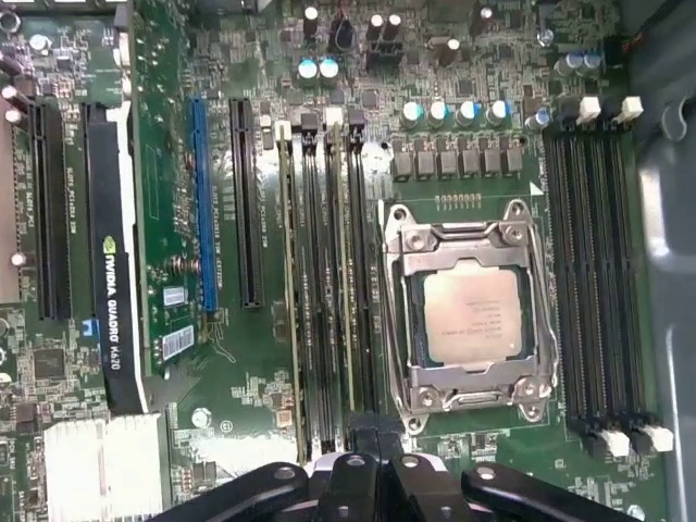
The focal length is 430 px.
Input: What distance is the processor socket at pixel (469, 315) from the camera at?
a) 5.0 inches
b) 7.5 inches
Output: b) 7.5 inches
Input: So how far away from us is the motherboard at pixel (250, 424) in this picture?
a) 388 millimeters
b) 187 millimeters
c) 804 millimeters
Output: b) 187 millimeters
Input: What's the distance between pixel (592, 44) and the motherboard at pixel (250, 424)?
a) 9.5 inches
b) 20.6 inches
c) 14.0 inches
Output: a) 9.5 inches
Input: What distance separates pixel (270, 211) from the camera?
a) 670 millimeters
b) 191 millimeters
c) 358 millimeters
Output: b) 191 millimeters
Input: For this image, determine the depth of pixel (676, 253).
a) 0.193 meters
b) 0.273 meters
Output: a) 0.193 meters
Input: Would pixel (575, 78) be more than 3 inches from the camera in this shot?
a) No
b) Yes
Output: b) Yes
